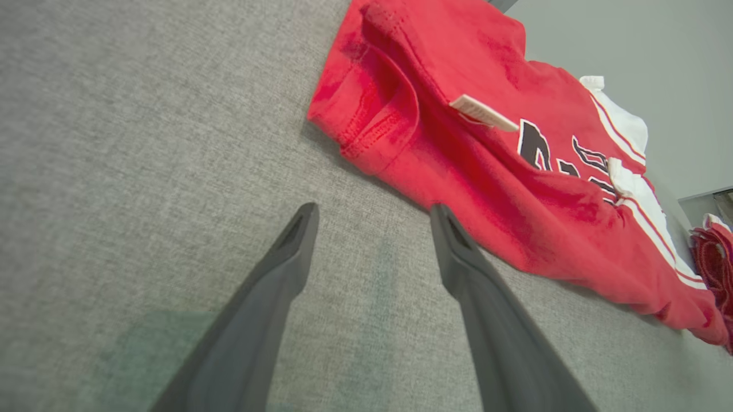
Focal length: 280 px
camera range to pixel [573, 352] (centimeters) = 17.0
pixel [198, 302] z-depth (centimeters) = 9.1
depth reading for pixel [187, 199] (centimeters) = 9.6
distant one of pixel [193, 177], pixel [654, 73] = pixel [654, 73]
